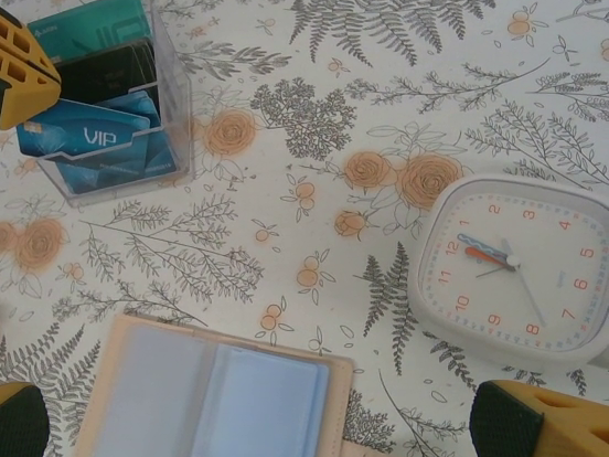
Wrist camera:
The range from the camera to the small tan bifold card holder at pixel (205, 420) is 257 millimetres.
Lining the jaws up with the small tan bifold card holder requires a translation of 31 millimetres left and 135 millimetres down.
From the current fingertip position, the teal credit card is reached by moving 108 millimetres left, 78 millimetres up and 279 millimetres forward.
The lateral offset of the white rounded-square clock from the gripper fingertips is 126 millimetres right.
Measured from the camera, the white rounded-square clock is 215 millimetres away.
